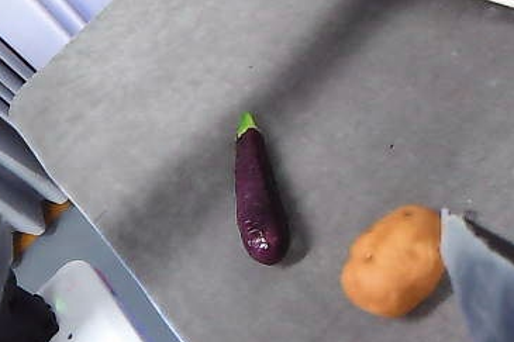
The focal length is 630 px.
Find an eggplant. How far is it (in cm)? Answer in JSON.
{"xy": [258, 190], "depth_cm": 58.0}
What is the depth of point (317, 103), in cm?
65.3
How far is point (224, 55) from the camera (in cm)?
76.7
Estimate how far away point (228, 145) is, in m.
0.676
